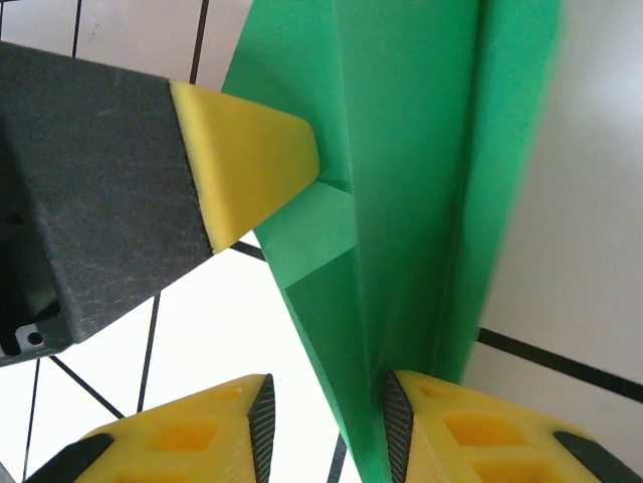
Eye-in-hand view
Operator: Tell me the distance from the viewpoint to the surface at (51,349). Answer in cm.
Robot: ~8.8 cm.
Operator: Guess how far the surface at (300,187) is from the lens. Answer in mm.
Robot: ~100 mm.
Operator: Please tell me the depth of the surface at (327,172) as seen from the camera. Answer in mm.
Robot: ~107 mm.
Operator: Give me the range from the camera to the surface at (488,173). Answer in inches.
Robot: ~3.7 in.
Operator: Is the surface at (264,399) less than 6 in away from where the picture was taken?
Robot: Yes.
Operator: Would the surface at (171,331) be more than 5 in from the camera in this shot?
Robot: Yes.
